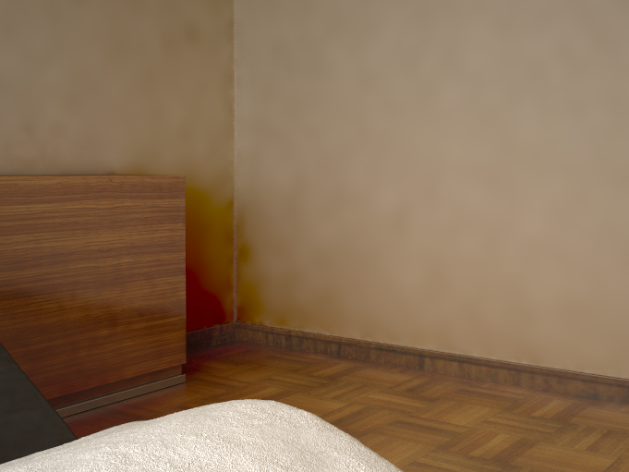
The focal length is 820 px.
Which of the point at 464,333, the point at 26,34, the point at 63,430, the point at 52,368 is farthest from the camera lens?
the point at 464,333

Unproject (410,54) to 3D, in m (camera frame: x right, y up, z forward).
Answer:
(0.44, 0.83, 3.70)

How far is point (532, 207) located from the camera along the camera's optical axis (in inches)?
134

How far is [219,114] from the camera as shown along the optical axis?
14.0 feet

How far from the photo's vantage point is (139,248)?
10.9ft

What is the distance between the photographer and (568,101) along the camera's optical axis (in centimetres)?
328

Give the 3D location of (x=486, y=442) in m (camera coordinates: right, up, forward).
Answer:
(0.58, -0.70, 2.78)

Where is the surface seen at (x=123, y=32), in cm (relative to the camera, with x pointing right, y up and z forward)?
(-88, 94, 374)

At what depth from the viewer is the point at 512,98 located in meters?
3.42

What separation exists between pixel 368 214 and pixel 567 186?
98 centimetres

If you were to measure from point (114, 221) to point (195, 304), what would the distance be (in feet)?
3.59

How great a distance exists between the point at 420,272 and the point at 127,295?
131 cm

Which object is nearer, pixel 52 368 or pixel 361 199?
pixel 52 368

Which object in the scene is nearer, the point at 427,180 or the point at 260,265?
the point at 427,180

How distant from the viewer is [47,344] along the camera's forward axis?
301 cm

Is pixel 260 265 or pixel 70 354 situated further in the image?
pixel 260 265

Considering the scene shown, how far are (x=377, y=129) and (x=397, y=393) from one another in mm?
1231

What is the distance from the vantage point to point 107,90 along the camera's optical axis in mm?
3694

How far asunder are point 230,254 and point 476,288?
4.68ft

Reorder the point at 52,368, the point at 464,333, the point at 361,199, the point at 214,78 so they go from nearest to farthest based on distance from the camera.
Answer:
1. the point at 52,368
2. the point at 464,333
3. the point at 361,199
4. the point at 214,78

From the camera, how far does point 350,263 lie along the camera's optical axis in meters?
3.98

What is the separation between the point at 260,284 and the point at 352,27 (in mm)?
1422

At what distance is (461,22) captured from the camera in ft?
11.6
